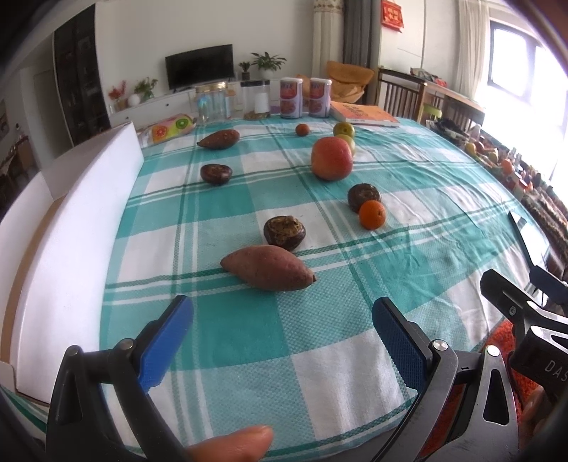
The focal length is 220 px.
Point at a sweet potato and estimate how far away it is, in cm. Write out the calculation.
Location: (265, 267)
Edge pixels: (263, 289), (274, 246)
Apparent size = √((274 - 263)² + (289 - 246)²) = 44 px
Physical size ≈ 3.8 cm
Depth = focal length × physical size / apparent size = 220 × 3.8 / 44 = 19.0 cm
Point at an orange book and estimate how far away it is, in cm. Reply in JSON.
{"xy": [355, 114], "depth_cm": 54.7}
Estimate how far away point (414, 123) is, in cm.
63.8
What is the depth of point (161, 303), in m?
0.18
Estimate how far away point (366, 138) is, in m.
0.47
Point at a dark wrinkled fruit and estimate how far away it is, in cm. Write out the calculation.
Location: (283, 231)
Edge pixels: (264, 224), (303, 237)
Apparent size = √((303 - 264)² + (237 - 224)²) = 41 px
Physical size ≈ 4.2 cm
Depth = focal length × physical size / apparent size = 220 × 4.2 / 41 = 22.5 cm
